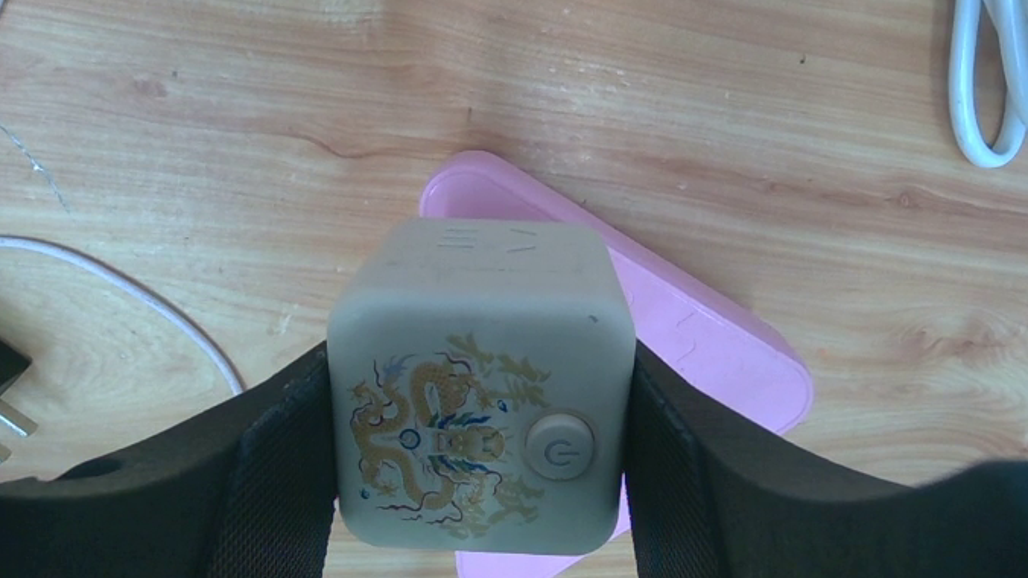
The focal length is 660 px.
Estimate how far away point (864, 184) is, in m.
0.238
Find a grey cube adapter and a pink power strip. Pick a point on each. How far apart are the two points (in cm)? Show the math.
Grey cube adapter: pixel (482, 339), depth: about 11.0 cm
Pink power strip: pixel (717, 344), depth: about 19.6 cm
Difference across the image: about 6.7 cm
Depth difference = 19.6 - 11.0 = 8.6 cm
Distance = sqrt(difference across the image^2 + depth difference^2) = sqrt(6.7^2 + 8.6^2) = 10.9 cm
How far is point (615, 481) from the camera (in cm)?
12.0
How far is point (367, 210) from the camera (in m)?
0.215
